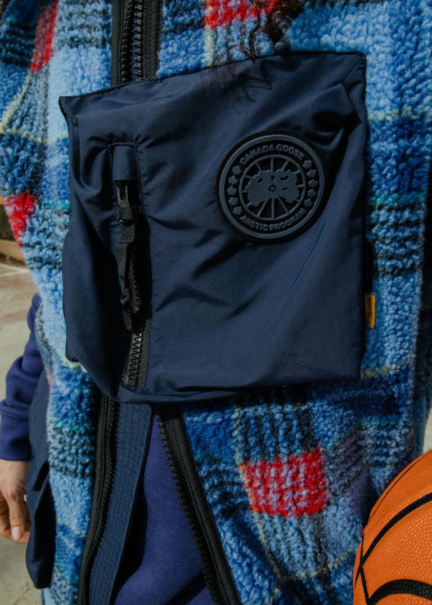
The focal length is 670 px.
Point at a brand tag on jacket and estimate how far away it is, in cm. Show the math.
Location: (271, 186)
Opposite edges: (240, 233), (302, 139)
Size in pixels = sqrt((302 - 240)^2 + (233 - 139)^2) = 113 px
Actual size ≈ 6.8 cm
Depth = focal length * actual size / size in pixels = 670 * 6.8 / 113 = 40.3 cm
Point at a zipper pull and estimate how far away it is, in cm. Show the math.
Location: (125, 250)
Opposite edges: (123, 180), (129, 329)
Size in pixels = sqrt((129 - 123)^2 + (329 - 180)^2) = 149 px
Actual size ≈ 9.3 cm
Depth = focal length * actual size / size in pixels = 670 * 9.3 / 149 = 41.8 cm
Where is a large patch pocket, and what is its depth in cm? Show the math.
Location: (219, 229)
Opposite edges: (146, 401), (289, 55)
Size in pixels = sqrt((289 - 146)^2 + (401 - 55)^2) = 374 px
Actual size ≈ 22.8 cm
Depth = focal length * actual size / size in pixels = 670 * 22.8 / 374 = 40.8 cm
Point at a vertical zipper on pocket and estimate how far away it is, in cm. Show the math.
Location: (132, 284)
Opposite edges: (129, 180), (138, 385)
Size in pixels = sqrt((138 - 129)^2 + (385 - 180)^2) = 205 px
Actual size ≈ 13.1 cm
Depth = focal length * actual size / size in pixels = 670 * 13.1 / 205 = 42.8 cm
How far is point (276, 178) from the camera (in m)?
0.402
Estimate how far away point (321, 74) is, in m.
0.400
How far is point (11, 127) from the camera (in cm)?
46.3
